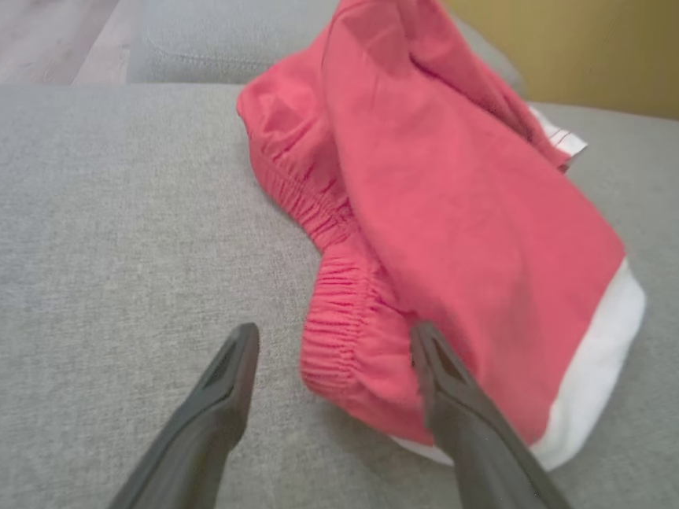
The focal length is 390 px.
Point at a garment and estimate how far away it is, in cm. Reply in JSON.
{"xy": [407, 160], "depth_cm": 13.7}
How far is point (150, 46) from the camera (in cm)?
43.8
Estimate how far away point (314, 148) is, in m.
0.160
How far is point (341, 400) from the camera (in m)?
0.105
